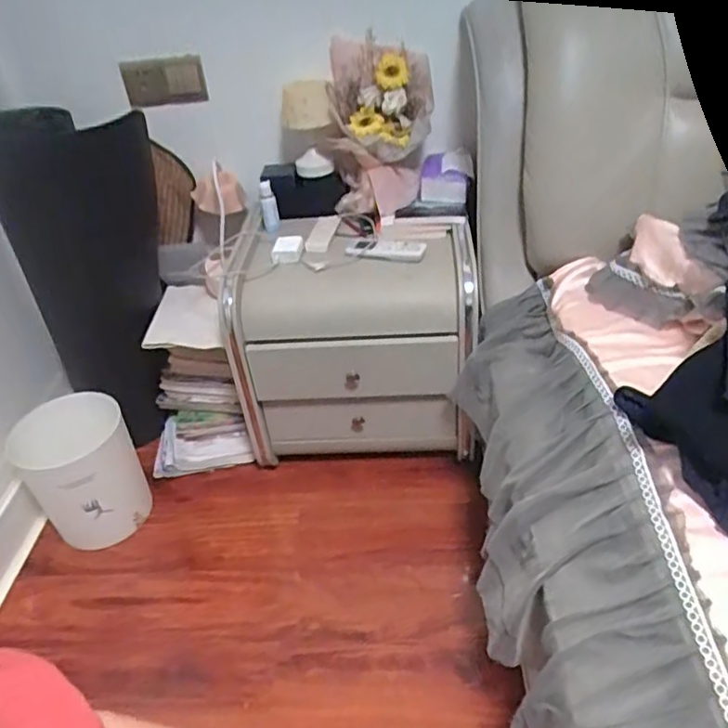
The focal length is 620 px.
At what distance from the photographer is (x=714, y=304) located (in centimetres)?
85.6

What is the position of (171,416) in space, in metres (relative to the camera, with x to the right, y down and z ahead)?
(-0.444, 0.121, 1.434)

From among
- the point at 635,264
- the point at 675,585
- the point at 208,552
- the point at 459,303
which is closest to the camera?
the point at 675,585

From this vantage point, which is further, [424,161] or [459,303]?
[424,161]

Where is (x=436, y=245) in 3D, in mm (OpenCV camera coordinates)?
(141, -228, 1202)

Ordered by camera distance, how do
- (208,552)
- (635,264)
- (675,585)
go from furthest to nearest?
(208,552) > (635,264) > (675,585)

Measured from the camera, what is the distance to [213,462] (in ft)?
4.53

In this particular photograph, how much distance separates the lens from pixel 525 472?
868 millimetres

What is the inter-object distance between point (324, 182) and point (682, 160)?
658mm

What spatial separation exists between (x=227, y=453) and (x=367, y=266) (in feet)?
1.74

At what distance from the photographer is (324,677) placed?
3.333ft

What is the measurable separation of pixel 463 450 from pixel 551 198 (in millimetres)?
533

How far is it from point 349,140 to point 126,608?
0.99 meters

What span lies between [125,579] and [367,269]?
0.77 meters

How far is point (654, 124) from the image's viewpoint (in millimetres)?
1022

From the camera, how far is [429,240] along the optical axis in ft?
3.97

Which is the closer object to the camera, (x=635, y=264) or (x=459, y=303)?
(x=635, y=264)

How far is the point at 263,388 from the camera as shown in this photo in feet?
4.00

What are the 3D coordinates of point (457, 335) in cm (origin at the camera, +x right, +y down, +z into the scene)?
(16.9, -5.1, 113.1)

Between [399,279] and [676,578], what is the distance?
2.282ft

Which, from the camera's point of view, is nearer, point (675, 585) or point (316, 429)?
point (675, 585)

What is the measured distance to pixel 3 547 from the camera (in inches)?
49.13

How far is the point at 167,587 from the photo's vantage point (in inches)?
47.08
